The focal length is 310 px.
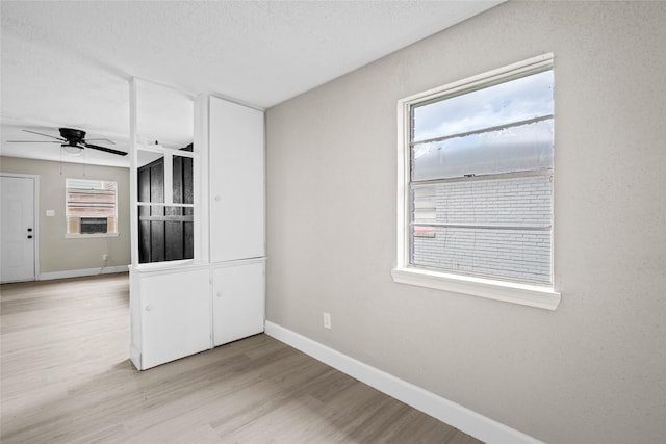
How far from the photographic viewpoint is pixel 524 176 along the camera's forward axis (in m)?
1.67

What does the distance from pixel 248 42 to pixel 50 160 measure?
6406 mm

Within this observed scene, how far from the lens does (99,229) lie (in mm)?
6691

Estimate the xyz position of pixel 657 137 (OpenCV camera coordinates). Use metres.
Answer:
(1.33, -0.35, 1.26)

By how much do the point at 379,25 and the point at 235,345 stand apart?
9.68 ft

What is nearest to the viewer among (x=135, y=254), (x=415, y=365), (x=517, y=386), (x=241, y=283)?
(x=517, y=386)

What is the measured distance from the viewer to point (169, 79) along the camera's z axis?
262 centimetres

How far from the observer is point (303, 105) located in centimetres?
290

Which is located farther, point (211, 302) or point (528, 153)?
point (211, 302)

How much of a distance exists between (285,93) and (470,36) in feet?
5.48

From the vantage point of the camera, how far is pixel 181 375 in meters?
2.46

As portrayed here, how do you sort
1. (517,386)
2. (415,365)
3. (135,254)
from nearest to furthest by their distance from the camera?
(517,386), (415,365), (135,254)

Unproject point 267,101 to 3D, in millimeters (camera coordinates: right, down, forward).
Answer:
(-658, -1222, 3107)

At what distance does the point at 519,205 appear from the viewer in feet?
5.65

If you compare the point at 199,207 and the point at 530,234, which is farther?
the point at 199,207

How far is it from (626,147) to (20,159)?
27.8 ft

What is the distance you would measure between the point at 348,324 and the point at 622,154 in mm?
1991

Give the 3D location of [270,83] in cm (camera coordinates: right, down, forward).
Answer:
(-55, -122, 270)

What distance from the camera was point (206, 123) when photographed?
290 cm

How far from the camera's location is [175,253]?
458 cm

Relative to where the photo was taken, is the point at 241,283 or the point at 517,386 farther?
the point at 241,283

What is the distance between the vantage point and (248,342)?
10.2ft

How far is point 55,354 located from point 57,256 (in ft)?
14.8
